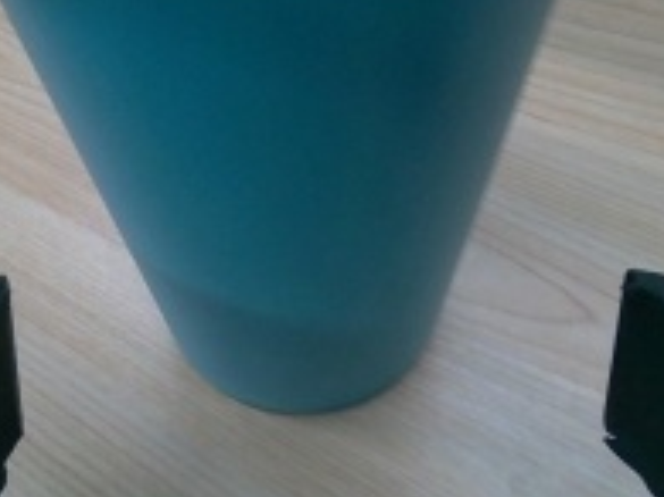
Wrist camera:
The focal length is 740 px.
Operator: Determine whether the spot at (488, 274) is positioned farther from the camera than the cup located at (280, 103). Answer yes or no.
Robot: Yes
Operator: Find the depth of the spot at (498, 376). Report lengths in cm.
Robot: Approximately 15.7 cm
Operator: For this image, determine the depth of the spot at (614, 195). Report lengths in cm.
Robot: Approximately 18.8 cm
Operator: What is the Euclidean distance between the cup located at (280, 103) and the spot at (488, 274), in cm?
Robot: Approximately 10.2 cm
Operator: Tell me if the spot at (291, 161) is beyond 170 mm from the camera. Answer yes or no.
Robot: No
